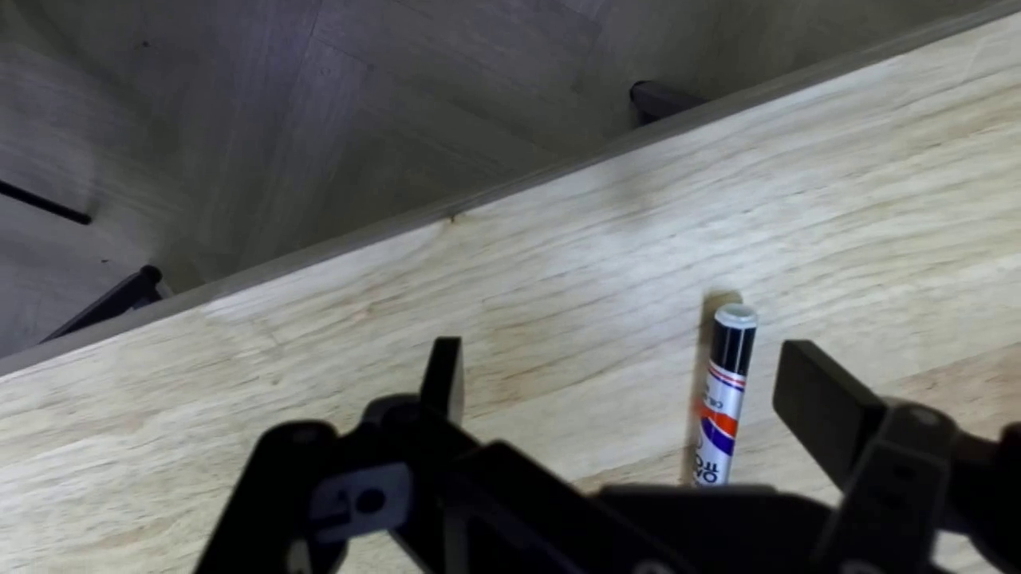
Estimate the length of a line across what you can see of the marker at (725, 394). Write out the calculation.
Actual size ~ 1.5 cm
Edges: (704, 391), (742, 398)
Size in pixels = sqrt((742 - 704)**2 + (398 - 391)**2) = 39 px
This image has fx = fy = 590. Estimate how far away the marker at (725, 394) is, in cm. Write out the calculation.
Distance from the camera = focal length * actual size / size in pixels = 590 * 1.5 / 39 = 22.7 cm
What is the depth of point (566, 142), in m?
0.889
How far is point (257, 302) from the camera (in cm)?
22.3
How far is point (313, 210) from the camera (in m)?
0.907
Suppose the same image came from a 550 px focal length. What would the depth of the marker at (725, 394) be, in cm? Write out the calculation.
Distance from the camera = focal length * actual size / size in pixels = 550 * 1.5 / 39 = 21.2 cm
